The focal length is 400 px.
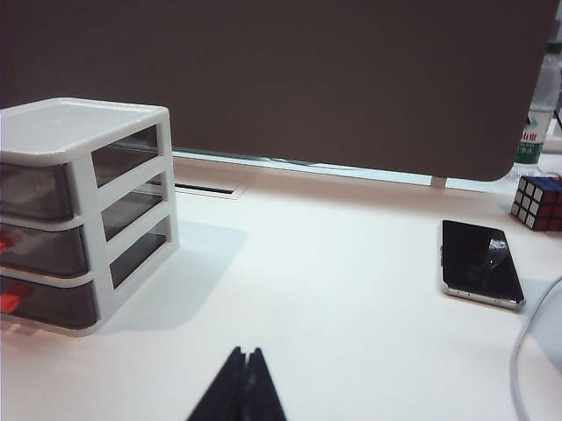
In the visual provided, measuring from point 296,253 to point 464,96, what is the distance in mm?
340

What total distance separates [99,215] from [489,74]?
520mm

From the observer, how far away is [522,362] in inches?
12.29

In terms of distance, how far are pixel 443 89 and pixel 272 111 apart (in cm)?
25.7

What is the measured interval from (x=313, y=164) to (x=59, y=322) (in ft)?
1.590

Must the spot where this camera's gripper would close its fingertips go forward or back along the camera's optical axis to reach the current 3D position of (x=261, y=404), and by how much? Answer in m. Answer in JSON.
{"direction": "back", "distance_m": 0.017}

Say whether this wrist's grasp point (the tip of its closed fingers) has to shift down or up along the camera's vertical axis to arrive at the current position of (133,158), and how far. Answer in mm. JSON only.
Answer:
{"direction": "up", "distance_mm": 82}

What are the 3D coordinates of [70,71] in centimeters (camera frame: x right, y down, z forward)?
(-37.3, -23.9, 69.6)

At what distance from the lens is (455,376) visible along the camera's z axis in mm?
298

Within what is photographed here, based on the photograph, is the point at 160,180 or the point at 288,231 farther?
the point at 288,231

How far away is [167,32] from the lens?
0.628 meters

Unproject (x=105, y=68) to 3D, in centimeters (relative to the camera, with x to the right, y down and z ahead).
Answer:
(-30.5, -23.8, 68.0)

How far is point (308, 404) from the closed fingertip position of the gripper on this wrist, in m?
0.200

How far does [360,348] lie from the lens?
320mm

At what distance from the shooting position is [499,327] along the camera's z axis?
1.145ft

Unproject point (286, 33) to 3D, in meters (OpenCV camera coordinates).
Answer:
(0.001, -0.257, 0.585)

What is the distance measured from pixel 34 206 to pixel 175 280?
151 mm

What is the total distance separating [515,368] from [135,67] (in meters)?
0.662

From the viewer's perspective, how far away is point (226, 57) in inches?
24.52

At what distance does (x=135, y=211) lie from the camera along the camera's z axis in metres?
0.370

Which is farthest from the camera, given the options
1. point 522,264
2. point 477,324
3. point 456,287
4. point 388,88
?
point 388,88

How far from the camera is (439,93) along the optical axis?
1.882 feet

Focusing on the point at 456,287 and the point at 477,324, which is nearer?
the point at 477,324

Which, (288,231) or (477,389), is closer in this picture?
(477,389)

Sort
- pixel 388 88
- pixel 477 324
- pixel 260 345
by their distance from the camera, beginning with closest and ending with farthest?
pixel 260 345 → pixel 477 324 → pixel 388 88

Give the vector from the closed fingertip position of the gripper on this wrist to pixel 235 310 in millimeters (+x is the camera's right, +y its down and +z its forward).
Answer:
(-36, 53, 261)

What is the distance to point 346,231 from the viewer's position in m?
0.503
